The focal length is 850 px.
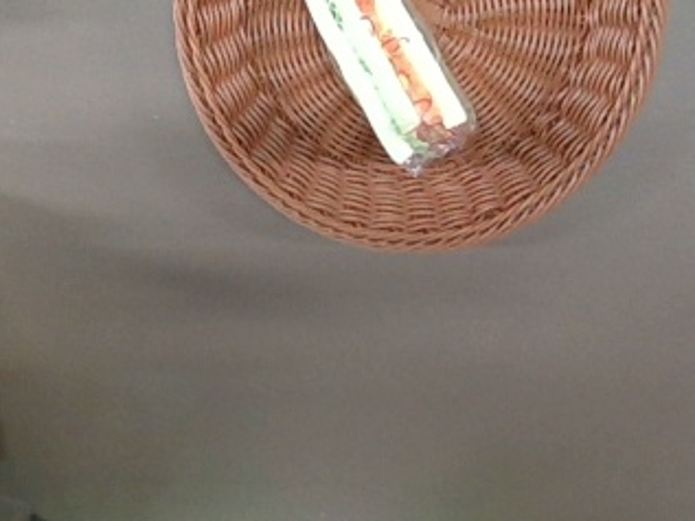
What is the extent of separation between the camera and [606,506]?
0.70m

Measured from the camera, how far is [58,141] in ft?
2.00

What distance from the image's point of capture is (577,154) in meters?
0.55

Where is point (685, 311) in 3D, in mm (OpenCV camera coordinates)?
(252, 39, 637)

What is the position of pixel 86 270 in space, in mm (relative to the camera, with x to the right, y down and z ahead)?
(-199, 8, 644)

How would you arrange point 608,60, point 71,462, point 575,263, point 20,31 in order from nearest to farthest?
point 608,60
point 20,31
point 575,263
point 71,462

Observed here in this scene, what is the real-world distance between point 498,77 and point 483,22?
0.04 m

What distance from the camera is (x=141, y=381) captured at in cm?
67.9

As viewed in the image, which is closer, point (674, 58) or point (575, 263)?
point (674, 58)

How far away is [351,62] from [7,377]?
39.6 cm

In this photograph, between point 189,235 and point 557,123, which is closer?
point 557,123

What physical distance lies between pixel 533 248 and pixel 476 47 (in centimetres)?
15.5

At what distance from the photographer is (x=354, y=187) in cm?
58.5

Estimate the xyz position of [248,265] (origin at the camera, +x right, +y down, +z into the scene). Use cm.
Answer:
(-7.4, 0.5, 63.8)

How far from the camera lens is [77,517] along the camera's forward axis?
0.73 meters

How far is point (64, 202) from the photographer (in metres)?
0.62

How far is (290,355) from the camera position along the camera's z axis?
664 mm

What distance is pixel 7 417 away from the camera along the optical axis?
69.6cm

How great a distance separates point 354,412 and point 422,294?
117mm

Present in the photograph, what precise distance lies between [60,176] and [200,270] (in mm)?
122

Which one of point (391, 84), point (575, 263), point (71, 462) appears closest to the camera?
point (391, 84)

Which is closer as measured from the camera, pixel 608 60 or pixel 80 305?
pixel 608 60

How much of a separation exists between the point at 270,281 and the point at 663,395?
31.8cm
